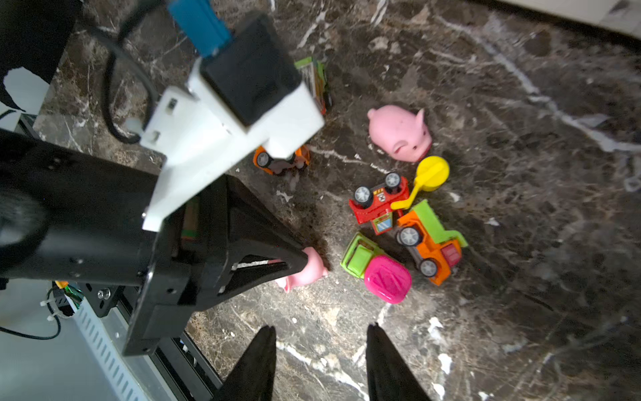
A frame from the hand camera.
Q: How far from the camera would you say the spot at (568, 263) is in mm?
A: 144 mm
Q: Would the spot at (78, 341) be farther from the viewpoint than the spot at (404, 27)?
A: yes
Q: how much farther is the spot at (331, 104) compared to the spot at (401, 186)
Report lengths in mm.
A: 50 mm
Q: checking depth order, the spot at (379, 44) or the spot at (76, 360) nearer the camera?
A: the spot at (379, 44)
